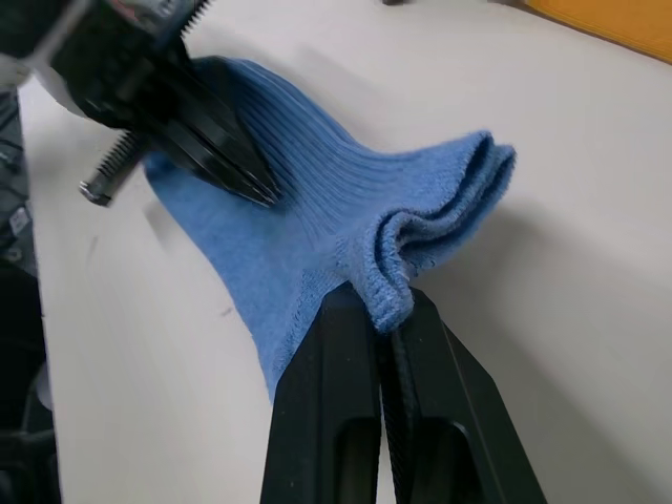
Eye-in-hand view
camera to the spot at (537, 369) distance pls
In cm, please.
11.3 cm
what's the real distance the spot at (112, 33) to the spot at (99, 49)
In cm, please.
0.8 cm
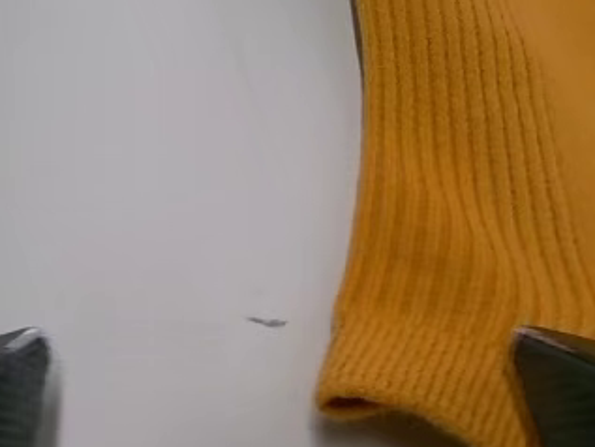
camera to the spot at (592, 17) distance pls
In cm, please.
15.5 cm
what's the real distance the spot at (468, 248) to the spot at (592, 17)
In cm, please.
7.1 cm
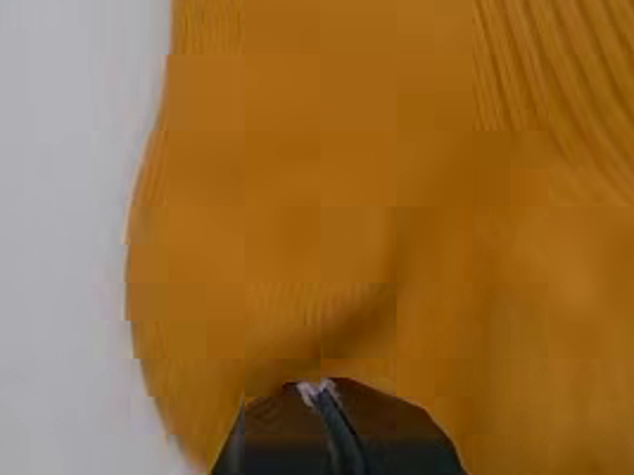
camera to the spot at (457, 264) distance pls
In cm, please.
10.7 cm
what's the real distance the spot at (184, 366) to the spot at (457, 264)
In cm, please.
3.3 cm
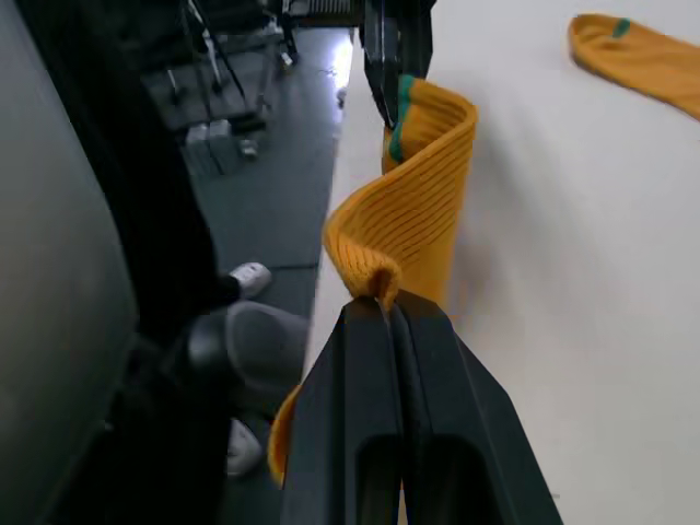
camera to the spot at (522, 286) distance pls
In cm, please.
21.4 cm
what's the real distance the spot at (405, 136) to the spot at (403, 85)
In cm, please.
2.2 cm
